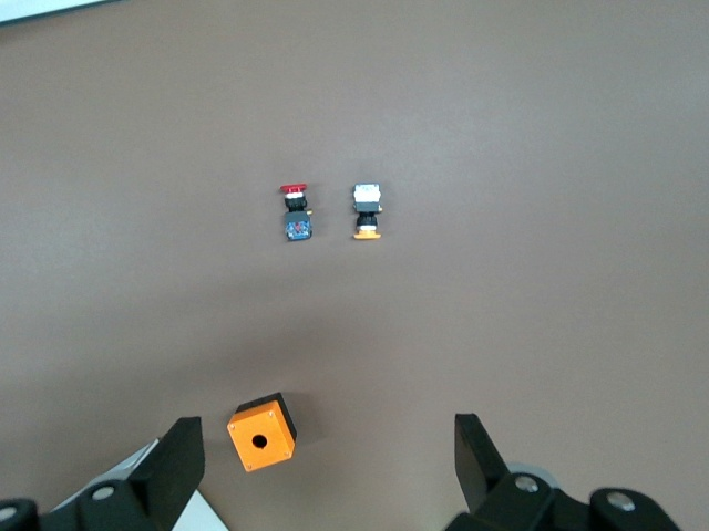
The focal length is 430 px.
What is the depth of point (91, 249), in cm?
63.4
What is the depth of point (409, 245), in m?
0.634
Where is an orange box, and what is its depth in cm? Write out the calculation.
Pixel: (261, 430)
Endpoints: (234, 442), (291, 423)
Apparent span = sqrt((291 - 234)^2 + (442 - 423)^2) = 60 px
True span: about 8.6 cm
Distance = focal length * true span / apparent span = 430 * 8.6 / 60 = 61.6 cm
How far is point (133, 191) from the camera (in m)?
0.623
